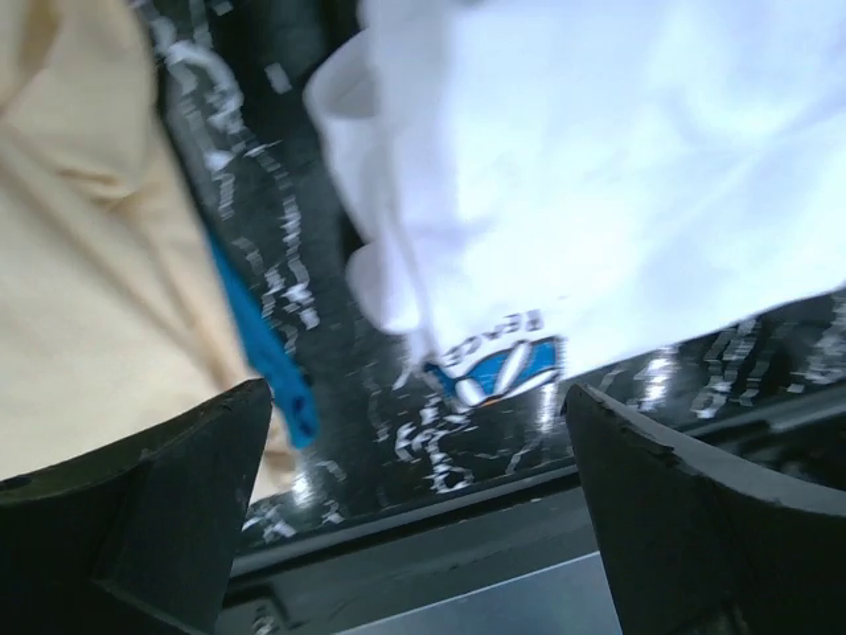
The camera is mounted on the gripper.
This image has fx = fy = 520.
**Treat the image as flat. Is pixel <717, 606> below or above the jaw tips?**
below

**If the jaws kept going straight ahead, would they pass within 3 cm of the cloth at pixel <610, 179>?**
nope

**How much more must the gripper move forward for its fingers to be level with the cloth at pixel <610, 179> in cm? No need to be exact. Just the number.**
9

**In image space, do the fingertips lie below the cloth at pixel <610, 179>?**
yep

